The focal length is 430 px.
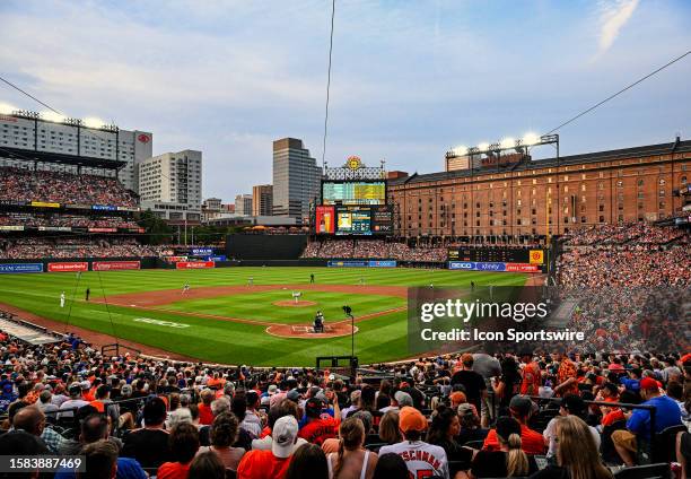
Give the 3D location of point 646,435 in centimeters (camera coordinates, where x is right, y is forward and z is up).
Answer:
(397, 564, -259)

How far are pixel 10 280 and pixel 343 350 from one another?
165 feet

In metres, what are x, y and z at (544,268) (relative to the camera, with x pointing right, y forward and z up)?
(30.77, 65.94, -4.44)

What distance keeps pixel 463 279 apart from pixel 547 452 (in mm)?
53388

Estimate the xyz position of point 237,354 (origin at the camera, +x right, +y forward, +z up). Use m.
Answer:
(-5.28, 20.91, -5.61)

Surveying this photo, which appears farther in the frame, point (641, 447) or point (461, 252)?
point (461, 252)

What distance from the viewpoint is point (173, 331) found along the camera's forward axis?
85.0ft

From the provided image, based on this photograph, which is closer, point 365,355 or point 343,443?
point 343,443

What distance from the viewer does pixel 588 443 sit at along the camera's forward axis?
3.25 metres

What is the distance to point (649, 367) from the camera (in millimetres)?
10812

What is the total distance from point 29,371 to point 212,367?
6087mm

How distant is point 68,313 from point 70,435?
29.2 meters

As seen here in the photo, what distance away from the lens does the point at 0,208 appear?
7800 centimetres

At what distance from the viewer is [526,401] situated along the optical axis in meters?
5.33

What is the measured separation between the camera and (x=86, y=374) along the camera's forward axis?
13.2 m

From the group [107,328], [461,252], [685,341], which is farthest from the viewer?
[461,252]

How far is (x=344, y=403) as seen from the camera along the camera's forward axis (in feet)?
28.4

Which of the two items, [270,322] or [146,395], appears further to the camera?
[270,322]

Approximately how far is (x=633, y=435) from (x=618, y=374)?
583 centimetres

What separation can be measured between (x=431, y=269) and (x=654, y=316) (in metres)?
60.0

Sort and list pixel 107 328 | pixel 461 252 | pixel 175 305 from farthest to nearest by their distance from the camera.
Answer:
pixel 461 252 > pixel 175 305 > pixel 107 328

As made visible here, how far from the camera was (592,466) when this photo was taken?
3.22m

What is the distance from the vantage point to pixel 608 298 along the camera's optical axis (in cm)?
1864
